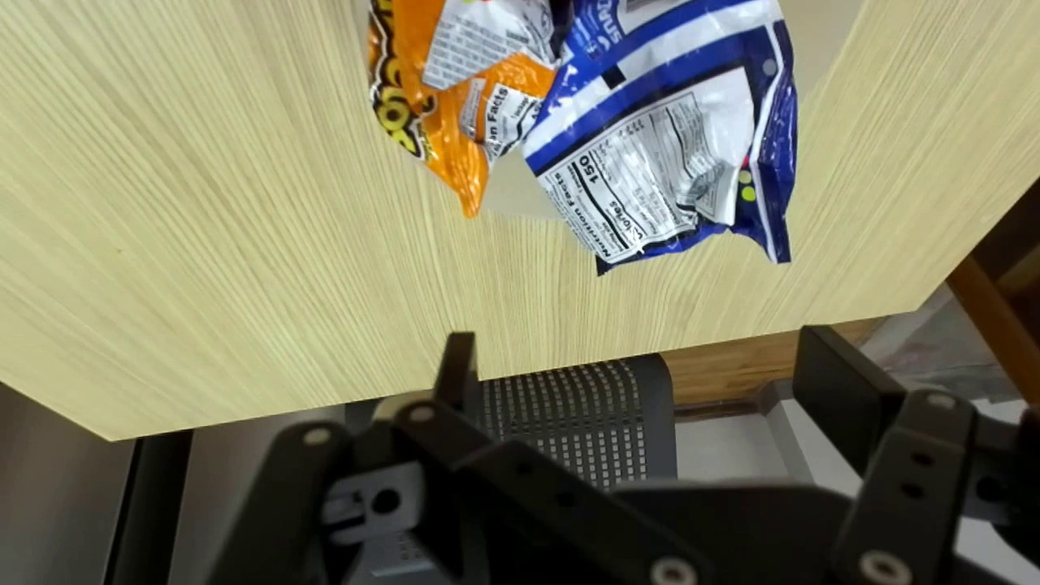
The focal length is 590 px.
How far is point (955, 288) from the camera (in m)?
1.31
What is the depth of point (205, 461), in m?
1.61
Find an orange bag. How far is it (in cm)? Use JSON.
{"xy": [460, 55], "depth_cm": 19.0}
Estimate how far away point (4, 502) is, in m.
1.52
